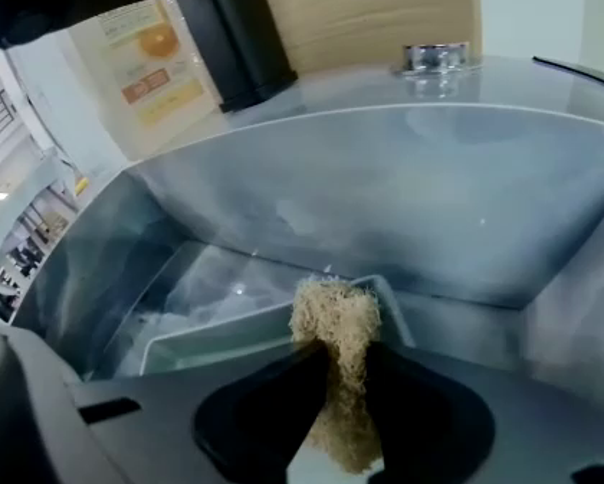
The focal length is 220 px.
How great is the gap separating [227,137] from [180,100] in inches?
5.00

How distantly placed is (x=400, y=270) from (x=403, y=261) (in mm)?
12

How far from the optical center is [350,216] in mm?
112

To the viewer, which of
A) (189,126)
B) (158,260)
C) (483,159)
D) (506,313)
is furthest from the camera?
(158,260)

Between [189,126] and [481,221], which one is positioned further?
[189,126]

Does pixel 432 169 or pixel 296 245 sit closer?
pixel 432 169

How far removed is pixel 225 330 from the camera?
0.155m

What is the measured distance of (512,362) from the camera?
3.39 inches

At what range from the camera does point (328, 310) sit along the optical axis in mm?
109

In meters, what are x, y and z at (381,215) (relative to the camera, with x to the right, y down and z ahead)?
(0.038, -0.013, 0.099)

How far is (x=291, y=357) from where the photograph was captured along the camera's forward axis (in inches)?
3.20

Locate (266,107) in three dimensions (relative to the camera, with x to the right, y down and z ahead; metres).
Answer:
(-0.023, -0.077, 0.117)

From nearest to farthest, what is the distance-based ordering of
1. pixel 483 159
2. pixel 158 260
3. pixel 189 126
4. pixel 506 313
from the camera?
pixel 483 159 < pixel 506 313 < pixel 189 126 < pixel 158 260

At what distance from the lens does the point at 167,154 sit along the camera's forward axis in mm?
155

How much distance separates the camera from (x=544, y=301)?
0.072m

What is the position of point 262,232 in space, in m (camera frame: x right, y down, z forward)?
(-0.032, -0.008, 0.180)

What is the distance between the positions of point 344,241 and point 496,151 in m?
0.096

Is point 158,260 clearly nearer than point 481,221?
No

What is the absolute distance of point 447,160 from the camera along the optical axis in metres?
0.061

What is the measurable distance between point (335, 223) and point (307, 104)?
0.064 metres

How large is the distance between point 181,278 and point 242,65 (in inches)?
9.66

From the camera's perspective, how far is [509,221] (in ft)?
0.204

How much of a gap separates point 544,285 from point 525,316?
32 millimetres
